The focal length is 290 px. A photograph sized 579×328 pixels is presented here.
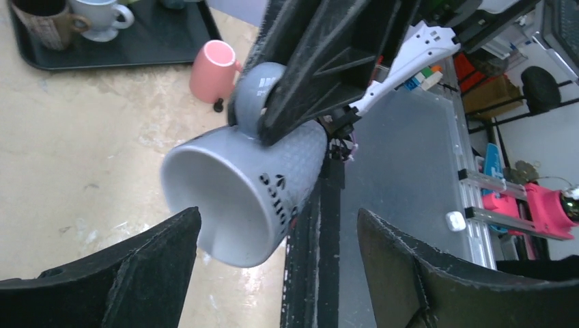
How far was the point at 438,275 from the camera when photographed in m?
0.07

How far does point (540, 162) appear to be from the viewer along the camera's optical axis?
2.06 metres

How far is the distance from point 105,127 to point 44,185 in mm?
124

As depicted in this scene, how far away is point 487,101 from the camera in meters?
2.33

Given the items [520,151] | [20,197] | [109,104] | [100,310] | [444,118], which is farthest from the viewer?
[520,151]

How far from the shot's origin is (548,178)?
6.574ft

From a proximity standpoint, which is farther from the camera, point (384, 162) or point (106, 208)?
point (384, 162)

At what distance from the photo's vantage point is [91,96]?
49.8 centimetres

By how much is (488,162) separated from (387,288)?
2477 millimetres

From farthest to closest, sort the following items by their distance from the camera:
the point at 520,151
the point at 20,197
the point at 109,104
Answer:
1. the point at 520,151
2. the point at 109,104
3. the point at 20,197

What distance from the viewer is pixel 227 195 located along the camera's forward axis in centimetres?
13.2

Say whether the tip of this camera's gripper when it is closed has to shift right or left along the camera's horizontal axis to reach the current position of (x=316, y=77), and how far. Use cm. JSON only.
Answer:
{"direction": "right", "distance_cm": 1.9}

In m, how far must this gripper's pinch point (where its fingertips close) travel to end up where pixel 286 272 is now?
0.41

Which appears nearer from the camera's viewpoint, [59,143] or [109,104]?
[59,143]

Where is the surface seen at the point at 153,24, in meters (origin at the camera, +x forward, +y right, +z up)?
(0.601, -0.290, 0.292)

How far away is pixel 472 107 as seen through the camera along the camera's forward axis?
237.2cm

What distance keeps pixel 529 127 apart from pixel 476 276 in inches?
106.95

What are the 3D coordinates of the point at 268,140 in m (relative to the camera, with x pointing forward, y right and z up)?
(0.129, -0.011, 0.011)

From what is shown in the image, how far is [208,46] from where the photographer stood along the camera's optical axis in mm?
511

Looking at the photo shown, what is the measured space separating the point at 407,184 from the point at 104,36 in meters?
0.72

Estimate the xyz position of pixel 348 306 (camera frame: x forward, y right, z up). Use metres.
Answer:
(0.549, 0.102, -0.263)

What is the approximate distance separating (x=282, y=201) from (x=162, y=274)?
54 mm

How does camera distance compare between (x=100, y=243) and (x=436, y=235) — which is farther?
(x=436, y=235)

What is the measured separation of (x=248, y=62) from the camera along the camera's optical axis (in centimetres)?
13.1

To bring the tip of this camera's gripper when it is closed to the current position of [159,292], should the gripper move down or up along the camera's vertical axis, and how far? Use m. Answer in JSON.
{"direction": "down", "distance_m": 0.019}

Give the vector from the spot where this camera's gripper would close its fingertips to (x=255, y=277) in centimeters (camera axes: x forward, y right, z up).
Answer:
(35.7, -5.8, -16.6)

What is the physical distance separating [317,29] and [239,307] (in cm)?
46.6
